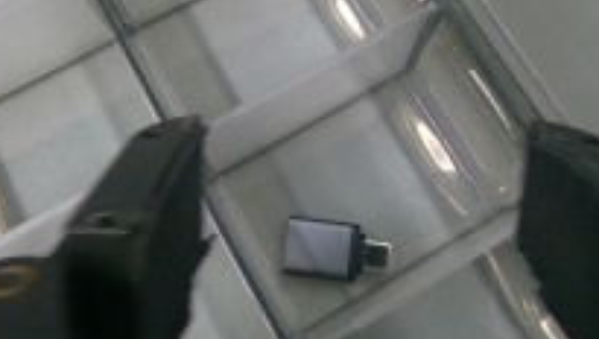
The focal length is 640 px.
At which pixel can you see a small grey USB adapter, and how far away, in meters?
[334, 249], 0.160 meters

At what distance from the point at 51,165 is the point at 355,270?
0.278ft

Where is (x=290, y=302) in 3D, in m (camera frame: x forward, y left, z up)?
(0.165, 0.002, -0.034)

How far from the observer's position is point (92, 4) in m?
0.153

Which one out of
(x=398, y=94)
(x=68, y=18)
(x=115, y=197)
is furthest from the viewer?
(x=398, y=94)

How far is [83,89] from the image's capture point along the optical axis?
17.3 centimetres

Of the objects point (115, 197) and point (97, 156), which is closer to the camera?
point (115, 197)

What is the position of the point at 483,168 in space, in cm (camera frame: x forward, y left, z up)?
(17.0, -4.9, 0.1)

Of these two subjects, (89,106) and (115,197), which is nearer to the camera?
(115,197)

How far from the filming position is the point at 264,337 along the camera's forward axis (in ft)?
0.535

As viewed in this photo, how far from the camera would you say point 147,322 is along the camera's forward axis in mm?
73

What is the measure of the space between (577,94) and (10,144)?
0.504 feet

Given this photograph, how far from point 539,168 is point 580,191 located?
0.012m

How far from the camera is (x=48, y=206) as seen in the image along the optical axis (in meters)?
0.168

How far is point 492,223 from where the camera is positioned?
168mm

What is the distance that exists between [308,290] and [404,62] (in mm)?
64

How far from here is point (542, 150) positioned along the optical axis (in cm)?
9.5

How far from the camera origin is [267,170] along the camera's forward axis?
0.170 meters
